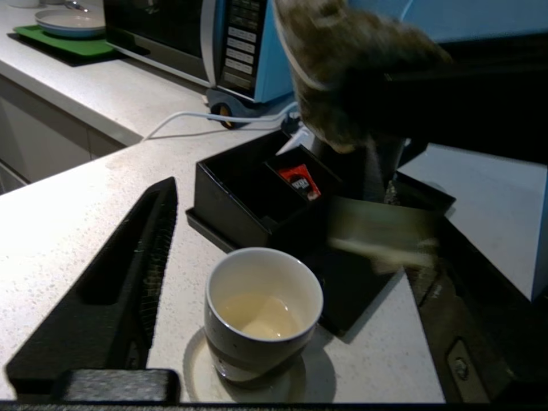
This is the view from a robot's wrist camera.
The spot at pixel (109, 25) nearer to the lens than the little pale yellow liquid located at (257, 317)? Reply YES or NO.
NO.
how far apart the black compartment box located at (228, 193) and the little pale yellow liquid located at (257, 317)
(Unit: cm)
13.7 cm.
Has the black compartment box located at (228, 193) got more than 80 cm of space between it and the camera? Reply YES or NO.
NO.
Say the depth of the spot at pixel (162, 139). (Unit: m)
0.643 m.
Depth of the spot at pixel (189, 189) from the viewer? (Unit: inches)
21.2 in.
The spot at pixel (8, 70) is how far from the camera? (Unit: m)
0.838 m.
